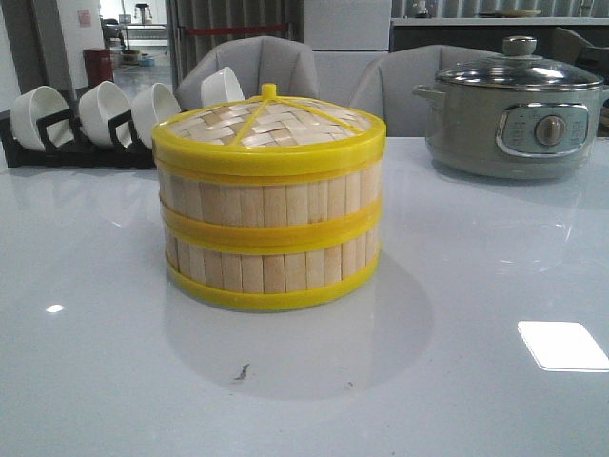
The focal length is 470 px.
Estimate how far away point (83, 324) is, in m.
0.391
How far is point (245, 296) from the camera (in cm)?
39.5
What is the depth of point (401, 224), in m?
0.571
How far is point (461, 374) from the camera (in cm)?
33.4
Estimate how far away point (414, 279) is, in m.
0.453
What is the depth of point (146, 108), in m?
0.734
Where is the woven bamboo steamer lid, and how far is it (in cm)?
(268, 135), 37.8 cm
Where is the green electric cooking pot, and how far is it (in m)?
(520, 114), 0.628 m
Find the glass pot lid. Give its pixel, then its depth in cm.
(520, 66), 69.6 cm
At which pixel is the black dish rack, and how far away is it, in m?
(65, 144), 0.847 m
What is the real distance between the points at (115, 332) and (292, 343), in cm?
14.5
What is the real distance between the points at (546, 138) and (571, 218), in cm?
11.7
